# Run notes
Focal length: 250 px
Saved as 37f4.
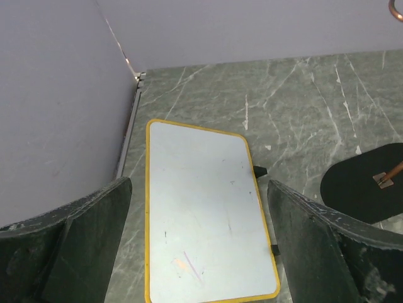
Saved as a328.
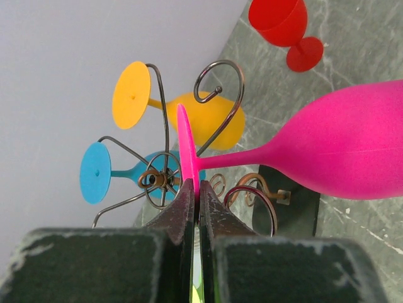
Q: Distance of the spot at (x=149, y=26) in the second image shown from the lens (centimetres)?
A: I'd estimate 50.9 cm.
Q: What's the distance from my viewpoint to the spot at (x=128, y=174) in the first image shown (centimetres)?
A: Estimated at 55.3 cm.
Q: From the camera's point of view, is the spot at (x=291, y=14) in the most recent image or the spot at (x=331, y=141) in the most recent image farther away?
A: The more distant is the spot at (x=291, y=14) in the most recent image.
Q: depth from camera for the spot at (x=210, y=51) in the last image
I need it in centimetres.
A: I'd estimate 63.7 cm.
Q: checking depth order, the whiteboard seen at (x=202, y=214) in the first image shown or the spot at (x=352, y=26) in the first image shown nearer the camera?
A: the whiteboard seen at (x=202, y=214) in the first image shown
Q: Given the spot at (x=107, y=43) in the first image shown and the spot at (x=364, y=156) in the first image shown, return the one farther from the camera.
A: The more distant is the spot at (x=107, y=43) in the first image shown.
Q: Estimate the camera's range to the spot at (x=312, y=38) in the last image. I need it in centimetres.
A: Somewhere near 49.6 cm.
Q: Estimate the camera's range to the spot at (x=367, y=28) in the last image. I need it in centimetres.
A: It's about 43.5 cm away.
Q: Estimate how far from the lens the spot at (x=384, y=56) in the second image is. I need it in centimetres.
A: Its depth is about 41.2 cm.
